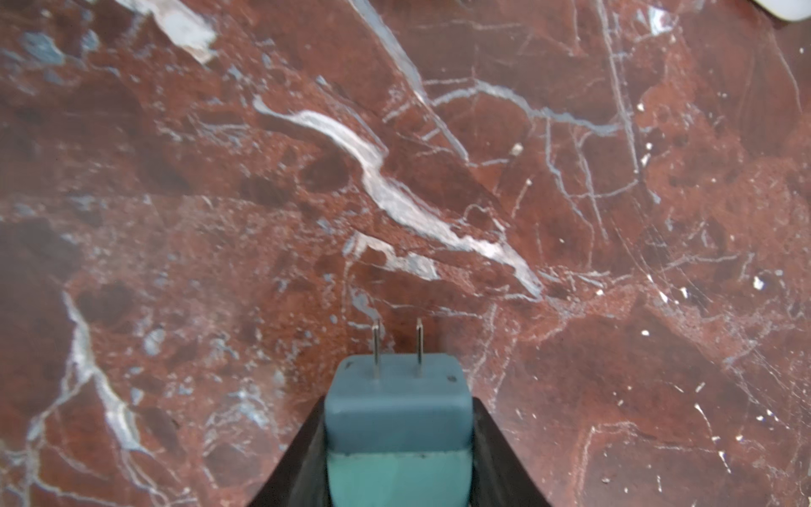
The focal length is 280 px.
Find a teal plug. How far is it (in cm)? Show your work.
Location: (398, 404)
Edges: (324, 414), (472, 414)
Size in pixels = 472 − 324 = 148 px
True size ≈ 4.0 cm
Depth = focal length × true size ÷ size in pixels = 280 × 4.0 ÷ 148 = 7.6 cm
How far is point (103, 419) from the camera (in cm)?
9.8
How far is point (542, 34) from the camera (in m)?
0.111
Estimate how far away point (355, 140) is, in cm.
10.3
